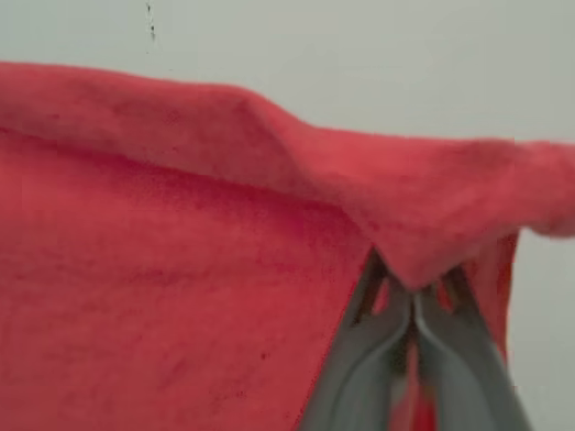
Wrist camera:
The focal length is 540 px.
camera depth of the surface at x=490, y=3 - 43.0 cm
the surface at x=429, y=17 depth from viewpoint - 44.9 cm
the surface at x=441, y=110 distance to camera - 45.2 cm
